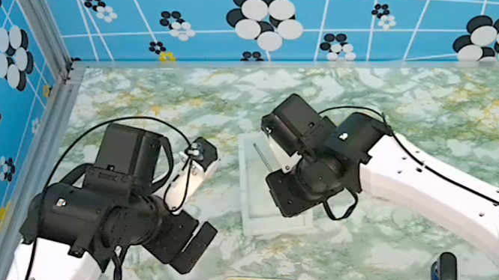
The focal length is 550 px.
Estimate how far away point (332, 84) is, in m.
1.198
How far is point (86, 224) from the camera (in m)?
0.492
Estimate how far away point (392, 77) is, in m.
1.210
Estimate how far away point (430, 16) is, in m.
1.169
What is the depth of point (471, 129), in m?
1.111
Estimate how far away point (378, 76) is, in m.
1.212
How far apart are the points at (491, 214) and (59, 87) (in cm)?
103.0
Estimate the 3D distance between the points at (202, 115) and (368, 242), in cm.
42.3
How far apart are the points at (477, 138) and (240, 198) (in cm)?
49.4
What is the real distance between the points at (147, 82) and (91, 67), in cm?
14.2
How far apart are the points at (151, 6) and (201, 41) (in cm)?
13.7
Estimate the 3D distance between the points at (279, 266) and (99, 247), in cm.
47.5
